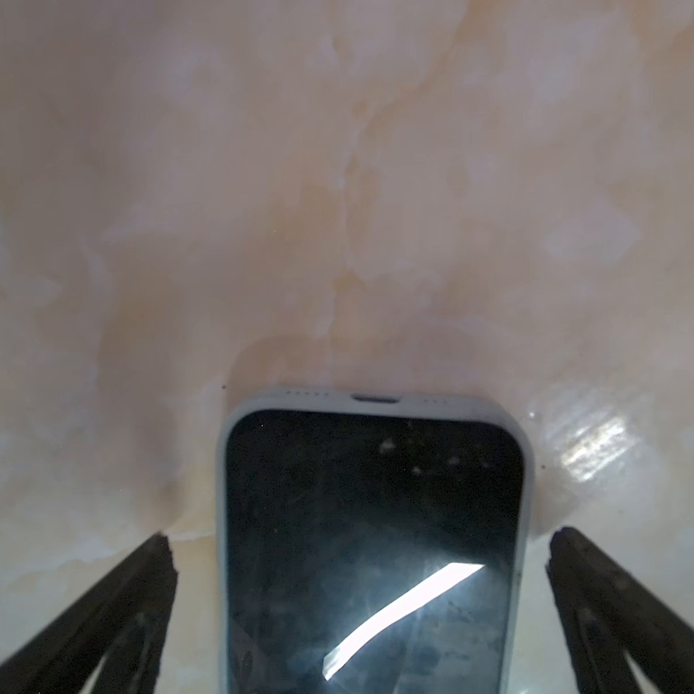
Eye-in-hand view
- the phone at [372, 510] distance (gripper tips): 10 mm.
